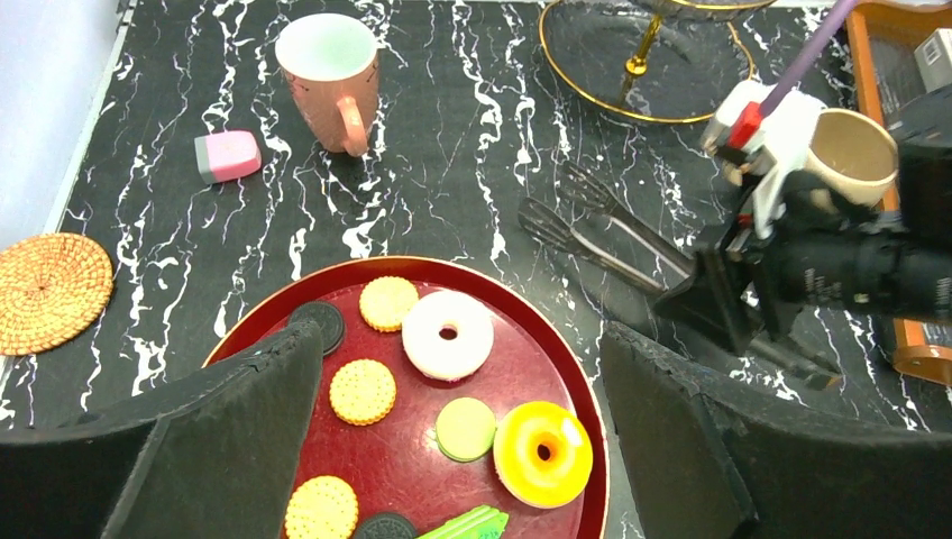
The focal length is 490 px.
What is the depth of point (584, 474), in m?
0.328
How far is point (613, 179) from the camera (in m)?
0.489
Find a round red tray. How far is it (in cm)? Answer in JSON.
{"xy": [385, 457], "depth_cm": 34.9}
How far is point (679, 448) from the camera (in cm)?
9.3
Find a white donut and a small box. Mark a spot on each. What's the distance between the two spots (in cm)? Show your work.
White donut: pixel (447, 322), depth ≈ 37.5 cm
Small box: pixel (930, 58), depth ≈ 57.3 cm
Difference in the image plane ≈ 63.8 cm
Depth difference = 57.3 - 37.5 = 19.8 cm
Total distance = √(difference in the image plane² + depth difference²) = √(63.8² + 19.8²) = 66.8 cm
